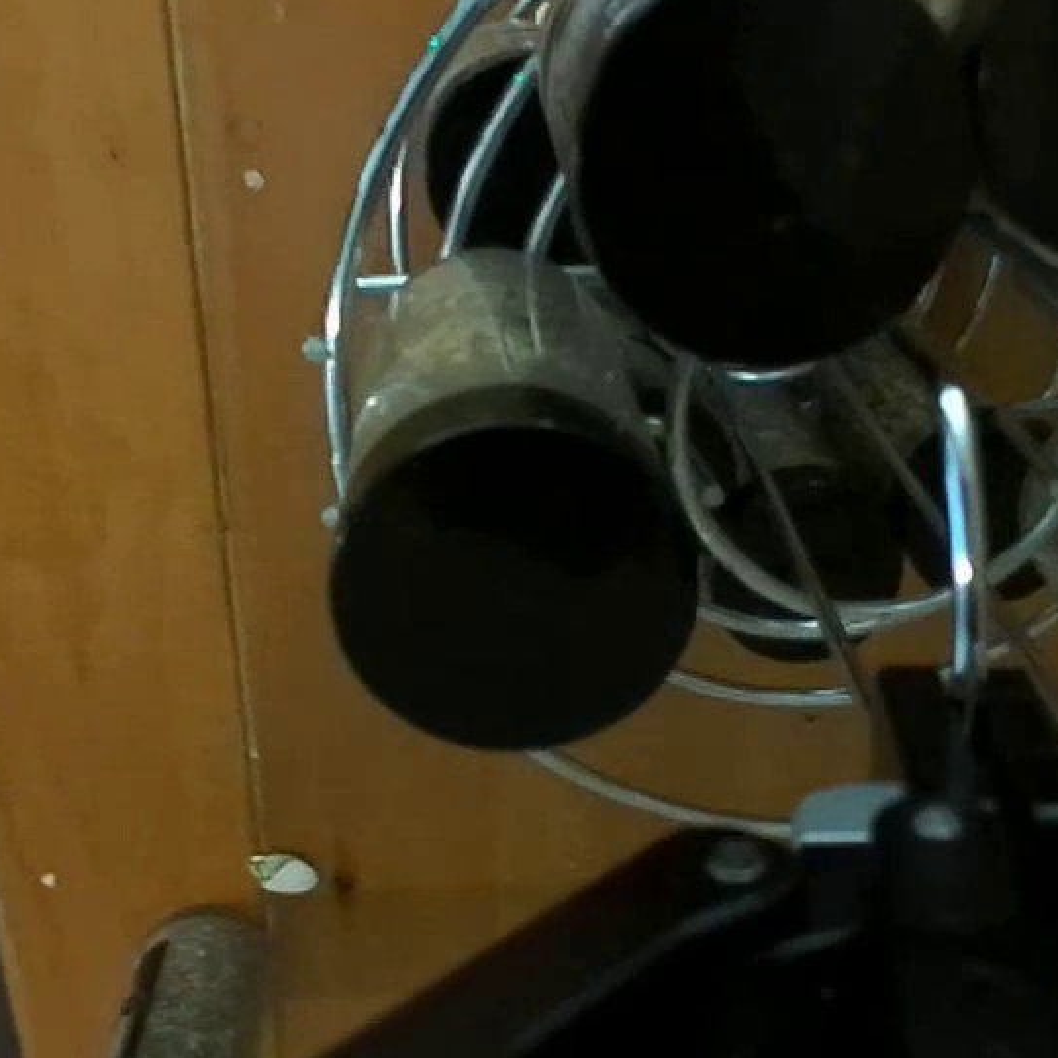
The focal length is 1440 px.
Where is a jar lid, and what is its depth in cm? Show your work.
Location: (516, 551)
Opposite edges: (432, 407), (579, 738)
Apparent span = sqrt((579 - 432)^2 + (738 - 407)^2) = 362 px
Real span: about 4.3 cm
Depth = focal length * real span / apparent span = 1440 * 4.3 / 362 = 17.1 cm
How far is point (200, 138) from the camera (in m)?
0.348
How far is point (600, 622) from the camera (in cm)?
16.9
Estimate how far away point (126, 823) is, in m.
0.430
